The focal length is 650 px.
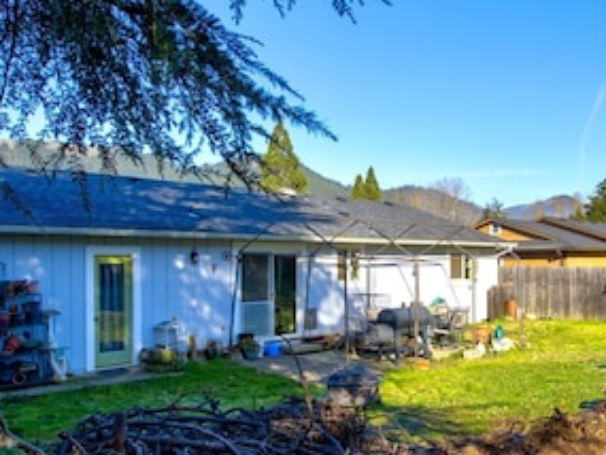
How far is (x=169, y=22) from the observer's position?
2.38 metres

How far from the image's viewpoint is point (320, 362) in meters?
13.2

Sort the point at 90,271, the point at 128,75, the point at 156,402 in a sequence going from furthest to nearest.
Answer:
the point at 90,271 → the point at 156,402 → the point at 128,75

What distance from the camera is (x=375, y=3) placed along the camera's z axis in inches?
104

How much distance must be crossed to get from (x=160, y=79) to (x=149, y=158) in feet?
2.78

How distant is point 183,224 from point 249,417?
24.9 feet

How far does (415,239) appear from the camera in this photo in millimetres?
17364

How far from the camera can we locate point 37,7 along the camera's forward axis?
268 cm

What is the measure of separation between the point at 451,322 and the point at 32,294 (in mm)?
9215

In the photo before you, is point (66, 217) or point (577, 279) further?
point (577, 279)

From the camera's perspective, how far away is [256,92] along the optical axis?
2.50m

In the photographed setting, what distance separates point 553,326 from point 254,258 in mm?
9909

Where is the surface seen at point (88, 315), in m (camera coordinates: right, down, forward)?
(-3.78, 1.59, 11.63)

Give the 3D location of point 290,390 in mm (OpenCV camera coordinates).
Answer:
(-187, 2603, 10184)

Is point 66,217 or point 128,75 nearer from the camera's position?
point 128,75

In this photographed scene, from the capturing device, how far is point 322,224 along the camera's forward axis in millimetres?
15997

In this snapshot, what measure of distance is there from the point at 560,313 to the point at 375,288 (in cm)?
773

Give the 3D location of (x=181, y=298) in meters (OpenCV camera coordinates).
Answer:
(-2.39, 1.44, 12.97)

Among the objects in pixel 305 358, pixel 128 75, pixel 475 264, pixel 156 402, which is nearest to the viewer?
pixel 128 75

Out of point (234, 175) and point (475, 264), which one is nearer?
point (234, 175)

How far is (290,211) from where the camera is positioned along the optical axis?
16582 mm

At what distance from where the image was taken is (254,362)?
1305 centimetres

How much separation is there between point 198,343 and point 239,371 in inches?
62.3
